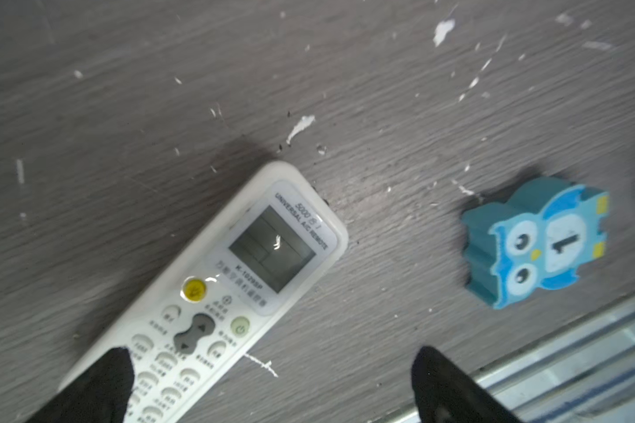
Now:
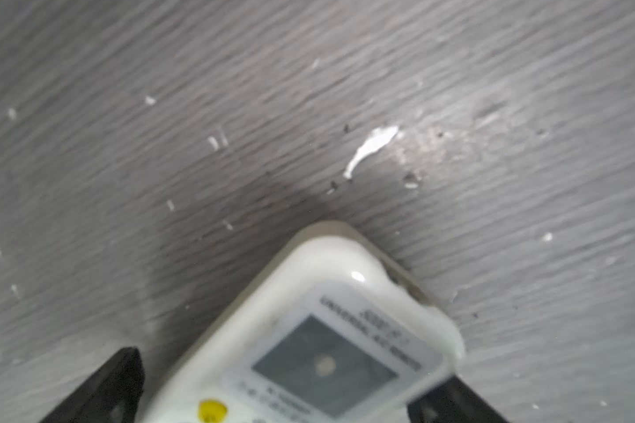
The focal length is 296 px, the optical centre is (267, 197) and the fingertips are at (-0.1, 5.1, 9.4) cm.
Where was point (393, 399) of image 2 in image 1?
[312, 273]
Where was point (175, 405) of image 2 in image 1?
[166, 287]
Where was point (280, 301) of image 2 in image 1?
[253, 195]
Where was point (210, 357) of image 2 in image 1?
[202, 240]
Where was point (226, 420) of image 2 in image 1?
[204, 297]
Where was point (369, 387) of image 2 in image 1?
[299, 264]
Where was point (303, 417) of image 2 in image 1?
[257, 292]
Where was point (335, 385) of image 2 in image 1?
[278, 263]
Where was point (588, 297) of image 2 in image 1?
[411, 230]
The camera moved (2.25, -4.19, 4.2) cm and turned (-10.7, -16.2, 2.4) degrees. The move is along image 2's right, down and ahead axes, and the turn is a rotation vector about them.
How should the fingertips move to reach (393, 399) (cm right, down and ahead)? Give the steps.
Match in image 1: (312, 273)
Lens distortion: small
Without the rotation = (312, 273) rotated by (10.7, 16.2, -2.4) degrees = (404, 216)
Parallax in y = 216 − 399 = -183 px
Pixels from centre = 216 − 197 = 19 px
Depth = (focal length × move down − pixels from centre × move ahead) ÷ parallax = (296 × (-4.19) − 19 × 4.2) ÷ (-183) = (-1240.24 − 79.8) ÷ (-183) = -1320.04 ÷ (-183) = 7.2 cm
Right of the camera ≈ 3.1 cm
Down from the camera ≈ 4.6 cm
Offset = (right, down, depth) − fingertips = (3.1, 4.6, 7.2) − (-0.1, 5.1, 9.4) = (3.2, -0.5, -2.2) cm
Would the fingertips close on that exact spot? maybe
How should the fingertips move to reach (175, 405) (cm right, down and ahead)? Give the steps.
Match in image 1: (166, 287)
Lens distortion: small
Without the rotation = (166, 287) rotated by (10.7, 16.2, -2.4) degrees = (258, 228)
Parallax in y = 228 − 405 = -177 px
Pixels from centre = 228 − 197 = 31 px
Depth = (focal length × move down − pixels from centre × move ahead) ÷ parallax = (296 × (-4.19) − 31 × 4.2) ÷ (-177) = (-1240.24 − 130.2) ÷ (-177) = -1370.44 ÷ (-177) = 7.7 cm
Right of the camera ≈ -2.4 cm
Down from the camera ≈ 5.1 cm
Offset = (right, down, depth) − fingertips = (-2.4, 5.1, 7.7) − (-0.1, 5.1, 9.4) = (-2.3, 0.0, -1.7) cm
Would the fingertips close on that exact spot? maybe
